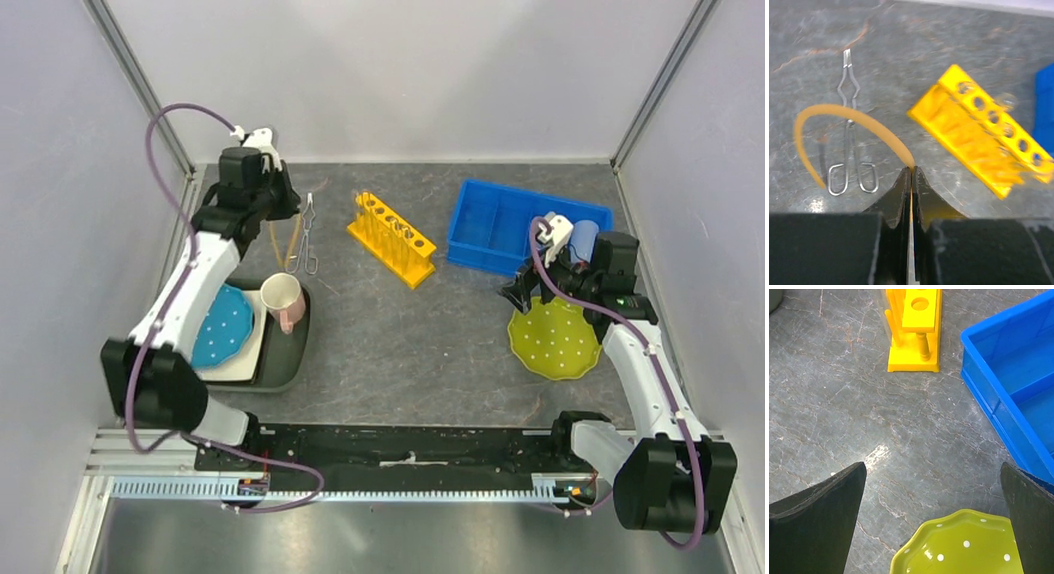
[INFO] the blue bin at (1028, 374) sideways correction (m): right 0.14
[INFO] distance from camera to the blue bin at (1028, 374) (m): 0.35
